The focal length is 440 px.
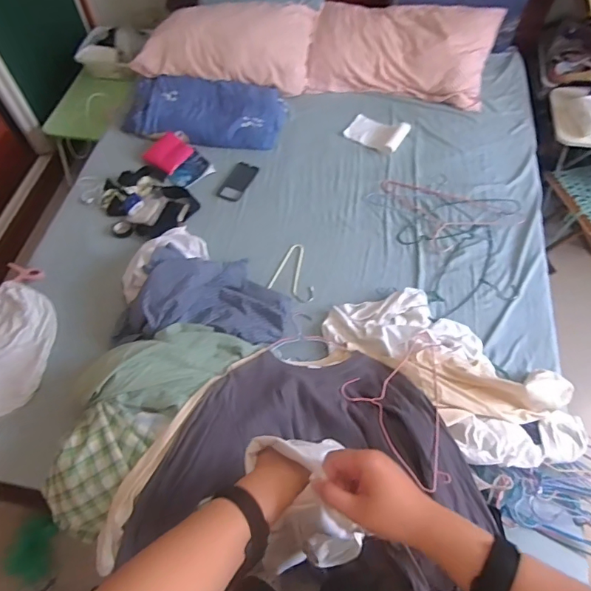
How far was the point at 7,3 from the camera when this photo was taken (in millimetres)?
1620

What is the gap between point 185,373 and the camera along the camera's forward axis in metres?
0.94

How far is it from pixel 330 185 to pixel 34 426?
3.514 feet

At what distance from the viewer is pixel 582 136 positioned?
1.56 m

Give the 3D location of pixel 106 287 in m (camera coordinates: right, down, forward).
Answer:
(-0.538, -0.021, 1.224)

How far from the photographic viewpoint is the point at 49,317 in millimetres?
1158

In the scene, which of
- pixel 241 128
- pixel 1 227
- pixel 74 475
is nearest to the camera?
pixel 74 475

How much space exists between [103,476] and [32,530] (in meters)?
0.60

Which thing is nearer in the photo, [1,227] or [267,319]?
[267,319]

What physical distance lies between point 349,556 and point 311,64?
1602 millimetres

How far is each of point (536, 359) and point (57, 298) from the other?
1280 mm

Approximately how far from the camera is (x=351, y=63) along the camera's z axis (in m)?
1.65

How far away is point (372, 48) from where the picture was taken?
164.8 centimetres

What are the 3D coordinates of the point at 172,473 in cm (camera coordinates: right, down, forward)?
(-23.8, 34.4, 82.7)

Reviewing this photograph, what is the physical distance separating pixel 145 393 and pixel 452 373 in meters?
0.67

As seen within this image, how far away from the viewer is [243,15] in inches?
60.70

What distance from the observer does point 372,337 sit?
1.09m

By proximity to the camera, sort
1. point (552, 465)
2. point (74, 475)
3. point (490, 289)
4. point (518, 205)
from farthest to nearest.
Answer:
point (518, 205)
point (490, 289)
point (552, 465)
point (74, 475)

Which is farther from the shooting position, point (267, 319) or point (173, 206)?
point (173, 206)

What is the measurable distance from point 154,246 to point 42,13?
1364mm

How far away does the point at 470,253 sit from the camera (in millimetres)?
1290

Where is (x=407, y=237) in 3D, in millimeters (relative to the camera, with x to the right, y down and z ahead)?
(335, -173, 1324)
